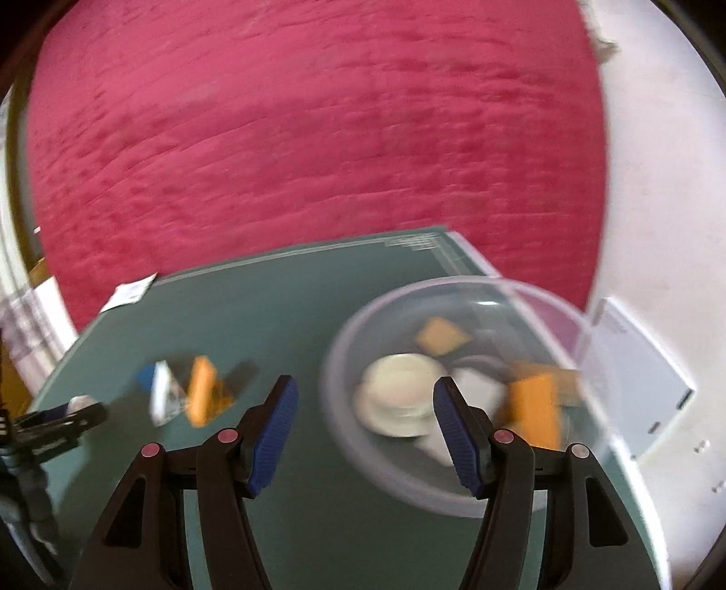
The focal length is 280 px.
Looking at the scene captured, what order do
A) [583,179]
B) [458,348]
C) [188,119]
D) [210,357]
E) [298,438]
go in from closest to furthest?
[298,438] → [458,348] → [210,357] → [188,119] → [583,179]

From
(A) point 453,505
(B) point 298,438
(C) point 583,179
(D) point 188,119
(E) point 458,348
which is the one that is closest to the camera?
(A) point 453,505

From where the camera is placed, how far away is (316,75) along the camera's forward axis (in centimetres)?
36.1

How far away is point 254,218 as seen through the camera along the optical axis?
1.620ft

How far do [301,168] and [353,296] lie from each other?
0.282 meters

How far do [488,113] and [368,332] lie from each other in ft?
1.607

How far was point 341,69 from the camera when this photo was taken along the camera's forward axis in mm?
358

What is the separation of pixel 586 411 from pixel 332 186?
49.9 centimetres

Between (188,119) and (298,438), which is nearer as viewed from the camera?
(298,438)

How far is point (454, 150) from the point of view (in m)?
0.449

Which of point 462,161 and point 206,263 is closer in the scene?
point 462,161

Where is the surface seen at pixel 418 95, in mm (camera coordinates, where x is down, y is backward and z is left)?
(-381, -391, -98)

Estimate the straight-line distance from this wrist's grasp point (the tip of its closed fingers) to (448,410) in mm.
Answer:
45

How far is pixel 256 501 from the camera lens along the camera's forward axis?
142 mm

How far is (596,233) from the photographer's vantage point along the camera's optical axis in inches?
21.11

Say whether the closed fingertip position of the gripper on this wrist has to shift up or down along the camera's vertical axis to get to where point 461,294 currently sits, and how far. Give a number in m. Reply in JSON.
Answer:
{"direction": "up", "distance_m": 0.049}

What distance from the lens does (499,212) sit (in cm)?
50.9

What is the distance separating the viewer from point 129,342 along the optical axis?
31.7 centimetres

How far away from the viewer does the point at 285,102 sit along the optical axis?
38.3 centimetres

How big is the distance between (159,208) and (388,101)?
0.511 metres

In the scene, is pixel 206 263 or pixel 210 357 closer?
pixel 210 357

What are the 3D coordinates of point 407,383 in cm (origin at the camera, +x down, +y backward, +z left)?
(5.2, -18.5, -3.0)

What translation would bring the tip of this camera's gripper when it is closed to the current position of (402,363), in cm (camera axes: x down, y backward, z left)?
(0.4, -6.9, -2.6)

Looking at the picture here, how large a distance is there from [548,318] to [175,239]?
66.2 cm

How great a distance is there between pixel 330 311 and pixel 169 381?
0.191 metres

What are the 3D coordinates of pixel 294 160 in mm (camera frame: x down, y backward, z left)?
(-266, -447, 127)

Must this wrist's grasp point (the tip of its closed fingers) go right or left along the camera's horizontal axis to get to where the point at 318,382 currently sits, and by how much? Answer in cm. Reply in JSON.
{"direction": "left", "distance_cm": 4.0}
